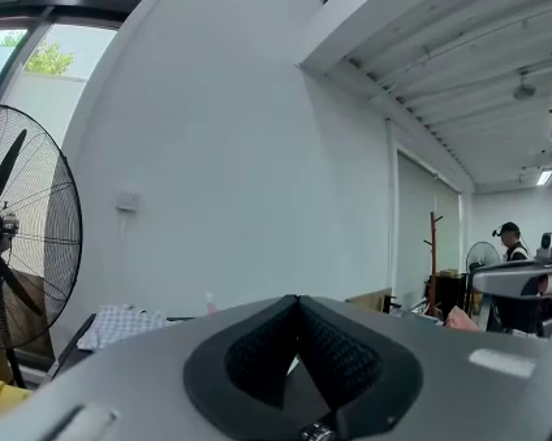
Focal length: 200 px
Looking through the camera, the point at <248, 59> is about 96.4 cm away.
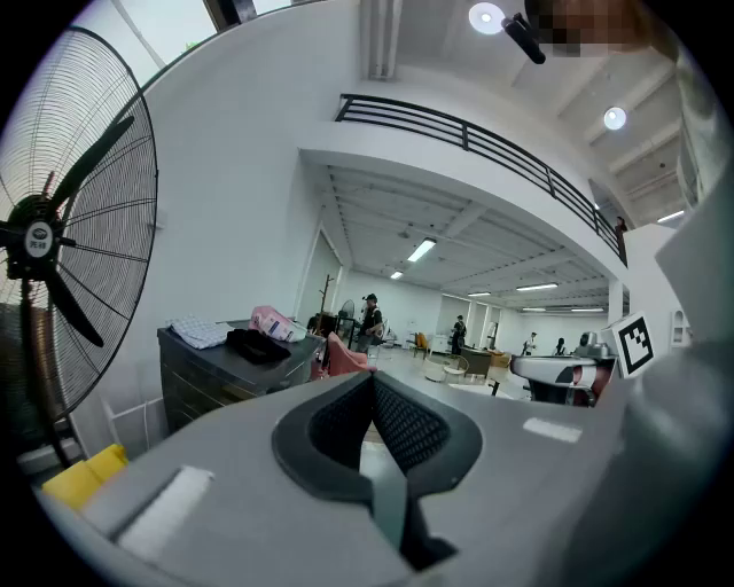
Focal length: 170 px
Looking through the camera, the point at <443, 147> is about 128.2 cm away.
